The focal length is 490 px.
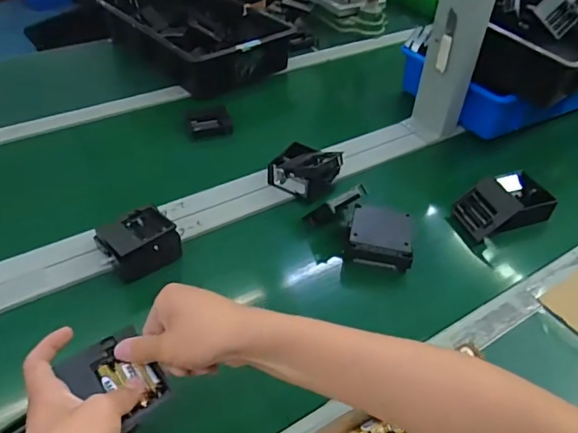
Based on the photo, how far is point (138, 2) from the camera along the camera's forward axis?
1190 mm

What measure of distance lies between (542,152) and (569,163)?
0.202 ft

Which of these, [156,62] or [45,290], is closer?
[45,290]

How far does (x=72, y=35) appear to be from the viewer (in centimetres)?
169.4

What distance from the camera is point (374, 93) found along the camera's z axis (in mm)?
1309

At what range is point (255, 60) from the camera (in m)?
1.04

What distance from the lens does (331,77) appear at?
5.178ft

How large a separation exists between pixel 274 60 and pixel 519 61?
0.51m

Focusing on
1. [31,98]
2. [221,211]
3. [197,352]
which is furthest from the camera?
[31,98]

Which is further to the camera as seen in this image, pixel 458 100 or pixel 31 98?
pixel 31 98

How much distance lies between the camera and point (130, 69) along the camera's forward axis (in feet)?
3.79

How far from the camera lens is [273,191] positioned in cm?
77.5

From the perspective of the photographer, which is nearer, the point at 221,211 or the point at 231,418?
the point at 231,418

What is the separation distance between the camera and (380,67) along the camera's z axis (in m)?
1.26

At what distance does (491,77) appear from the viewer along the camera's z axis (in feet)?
2.78

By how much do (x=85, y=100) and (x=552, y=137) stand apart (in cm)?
108.3

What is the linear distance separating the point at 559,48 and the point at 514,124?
243 mm

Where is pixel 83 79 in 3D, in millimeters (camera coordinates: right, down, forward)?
(-493, -328, 1173)

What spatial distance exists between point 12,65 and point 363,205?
913 mm

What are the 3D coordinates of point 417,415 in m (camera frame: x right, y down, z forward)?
(0.106, 0.163, 0.401)

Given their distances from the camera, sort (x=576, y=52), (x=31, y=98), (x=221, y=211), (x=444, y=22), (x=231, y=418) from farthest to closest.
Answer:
(x=31, y=98) > (x=576, y=52) > (x=444, y=22) > (x=221, y=211) > (x=231, y=418)

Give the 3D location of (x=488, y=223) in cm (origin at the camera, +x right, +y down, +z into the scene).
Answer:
(28.9, 1.0, 70.7)

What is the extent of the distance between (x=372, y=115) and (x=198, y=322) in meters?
1.03
